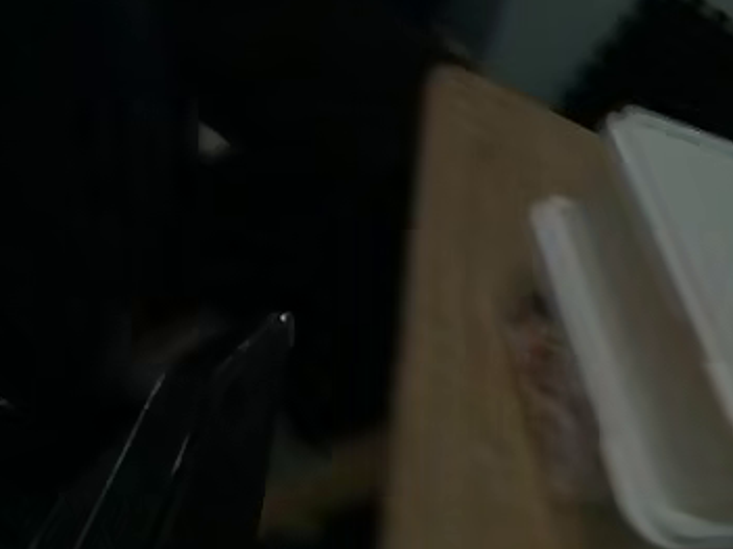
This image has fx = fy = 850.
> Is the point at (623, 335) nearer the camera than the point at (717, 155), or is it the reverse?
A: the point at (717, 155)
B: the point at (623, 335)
B
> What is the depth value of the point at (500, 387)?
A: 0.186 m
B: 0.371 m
B
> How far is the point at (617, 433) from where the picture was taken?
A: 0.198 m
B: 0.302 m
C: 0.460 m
B
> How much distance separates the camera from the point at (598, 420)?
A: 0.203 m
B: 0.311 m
B
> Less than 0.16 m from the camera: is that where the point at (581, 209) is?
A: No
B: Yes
A
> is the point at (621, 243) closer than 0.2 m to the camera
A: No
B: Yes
A
